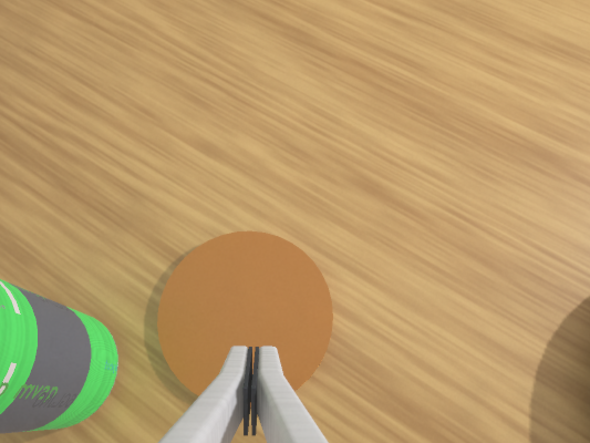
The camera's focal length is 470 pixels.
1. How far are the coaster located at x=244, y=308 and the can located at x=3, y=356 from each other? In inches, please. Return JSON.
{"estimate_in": 4.3}
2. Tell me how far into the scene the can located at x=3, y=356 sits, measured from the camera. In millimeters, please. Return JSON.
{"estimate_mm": 133}
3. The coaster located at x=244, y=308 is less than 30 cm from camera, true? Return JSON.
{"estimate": true}
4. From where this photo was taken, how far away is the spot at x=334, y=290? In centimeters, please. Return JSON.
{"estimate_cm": 22.9}
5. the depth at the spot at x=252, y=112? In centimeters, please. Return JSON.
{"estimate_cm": 27.0}
